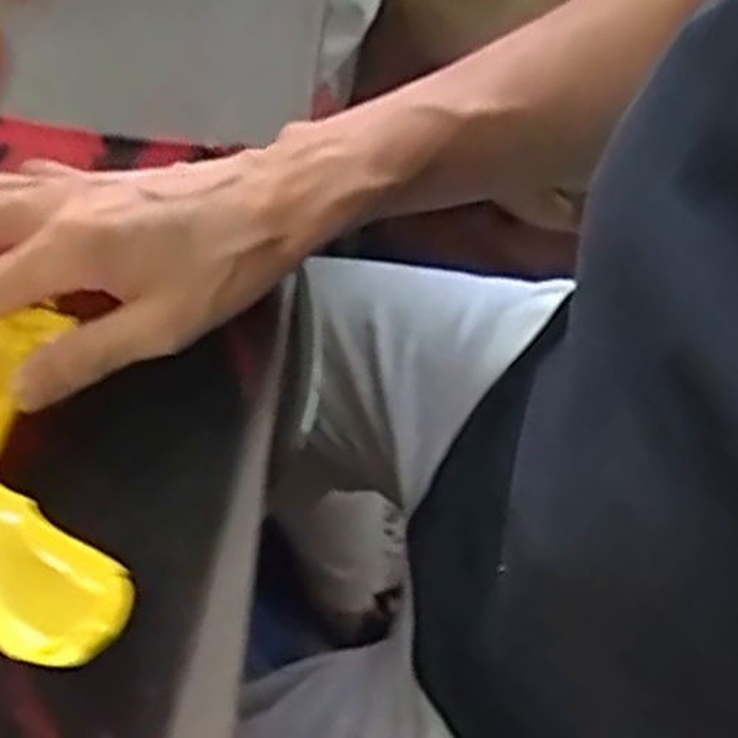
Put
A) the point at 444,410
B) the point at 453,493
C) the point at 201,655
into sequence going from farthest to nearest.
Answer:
1. the point at 444,410
2. the point at 453,493
3. the point at 201,655

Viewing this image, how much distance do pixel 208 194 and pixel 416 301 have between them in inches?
10.63

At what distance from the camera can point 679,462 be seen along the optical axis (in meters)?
0.236

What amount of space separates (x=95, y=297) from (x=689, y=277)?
209 millimetres

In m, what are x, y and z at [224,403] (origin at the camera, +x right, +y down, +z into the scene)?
(-0.059, 0.015, 0.410)

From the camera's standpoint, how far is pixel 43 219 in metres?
0.360

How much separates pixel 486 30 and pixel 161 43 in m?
0.307

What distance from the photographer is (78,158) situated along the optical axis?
17.24 inches

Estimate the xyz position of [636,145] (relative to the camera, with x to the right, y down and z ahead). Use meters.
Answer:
(0.077, -0.063, 0.308)

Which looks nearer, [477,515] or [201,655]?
[201,655]

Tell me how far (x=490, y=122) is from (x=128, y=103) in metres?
0.155

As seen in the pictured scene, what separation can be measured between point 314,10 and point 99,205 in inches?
6.35

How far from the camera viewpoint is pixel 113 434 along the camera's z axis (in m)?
0.389

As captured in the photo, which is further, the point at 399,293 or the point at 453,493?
the point at 399,293

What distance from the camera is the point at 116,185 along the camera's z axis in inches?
14.47

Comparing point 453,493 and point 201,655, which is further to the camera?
point 453,493

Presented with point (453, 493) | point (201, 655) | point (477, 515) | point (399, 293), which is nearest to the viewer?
point (201, 655)

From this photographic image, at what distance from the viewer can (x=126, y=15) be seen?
467 millimetres

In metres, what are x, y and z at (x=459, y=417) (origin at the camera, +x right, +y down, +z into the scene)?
(0.048, 0.028, 0.549)

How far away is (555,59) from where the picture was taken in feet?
1.320

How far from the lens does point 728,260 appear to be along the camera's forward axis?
0.769 feet

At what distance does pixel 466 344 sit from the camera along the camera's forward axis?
22.76 inches

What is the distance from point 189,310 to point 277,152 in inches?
2.64
